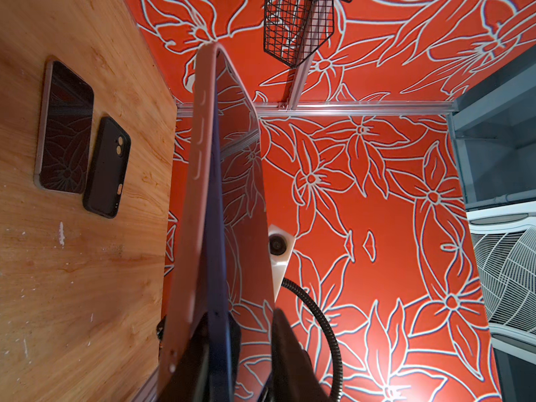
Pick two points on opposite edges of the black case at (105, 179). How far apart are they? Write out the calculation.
Actual size ~ 15.4 cm
Edges: (98, 214), (117, 123)
Size in the image = sqrt((117 - 98)**2 + (214 - 123)**2) = 93 px
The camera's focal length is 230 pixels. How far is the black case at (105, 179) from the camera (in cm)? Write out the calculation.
Depth = focal length * actual size / size in the image = 230 * 15.4 / 93 = 38.1 cm
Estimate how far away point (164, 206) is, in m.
0.64
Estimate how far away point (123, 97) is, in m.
0.43
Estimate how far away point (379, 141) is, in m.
0.77
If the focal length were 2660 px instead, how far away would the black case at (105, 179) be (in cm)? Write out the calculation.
Depth = focal length * actual size / size in the image = 2660 * 15.4 / 93 = 440.5 cm
